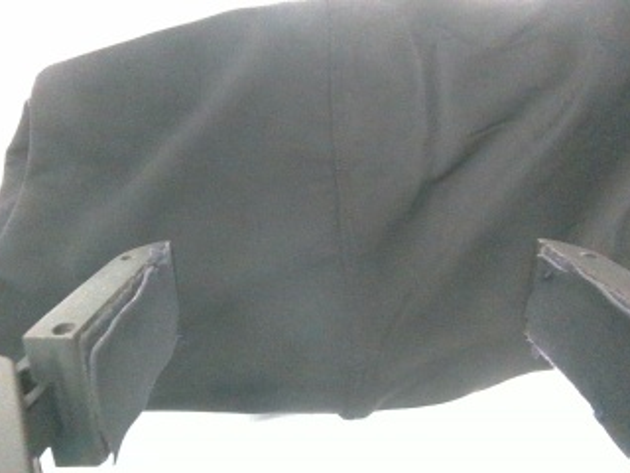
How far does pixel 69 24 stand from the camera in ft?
0.63

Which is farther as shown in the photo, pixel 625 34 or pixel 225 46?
pixel 625 34

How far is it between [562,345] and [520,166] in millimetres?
119

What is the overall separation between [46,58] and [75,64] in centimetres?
2.3

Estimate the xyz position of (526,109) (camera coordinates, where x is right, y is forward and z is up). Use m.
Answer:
(0.096, 0.194, 0.058)

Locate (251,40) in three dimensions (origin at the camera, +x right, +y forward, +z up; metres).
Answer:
(-0.028, 0.183, 0.085)

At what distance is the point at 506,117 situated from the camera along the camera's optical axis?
19.2 centimetres

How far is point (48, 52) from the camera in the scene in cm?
18.5

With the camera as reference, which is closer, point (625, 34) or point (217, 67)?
point (217, 67)

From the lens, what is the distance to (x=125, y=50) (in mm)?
174

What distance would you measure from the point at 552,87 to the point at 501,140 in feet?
0.14

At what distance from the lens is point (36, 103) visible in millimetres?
167

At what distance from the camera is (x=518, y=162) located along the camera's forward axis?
183 mm

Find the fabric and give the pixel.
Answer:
(335, 198)

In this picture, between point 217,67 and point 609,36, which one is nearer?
point 217,67

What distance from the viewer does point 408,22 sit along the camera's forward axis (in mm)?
204

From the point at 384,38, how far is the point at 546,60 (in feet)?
0.26

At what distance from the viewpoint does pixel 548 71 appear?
0.662 feet
